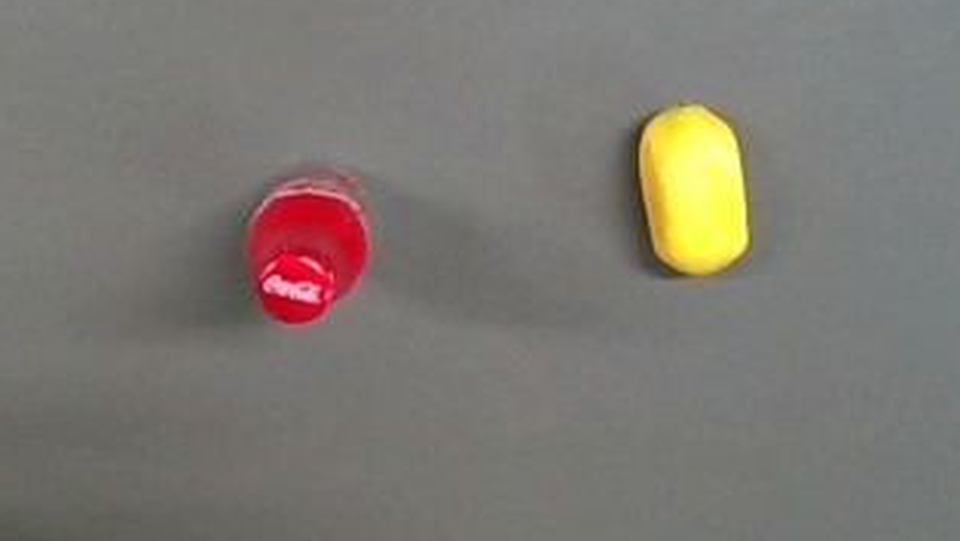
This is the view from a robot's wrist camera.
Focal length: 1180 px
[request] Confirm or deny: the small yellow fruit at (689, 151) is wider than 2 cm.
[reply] Yes
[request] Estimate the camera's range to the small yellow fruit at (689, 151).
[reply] 55.8 cm
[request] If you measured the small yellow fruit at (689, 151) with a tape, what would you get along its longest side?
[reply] 8.0 cm
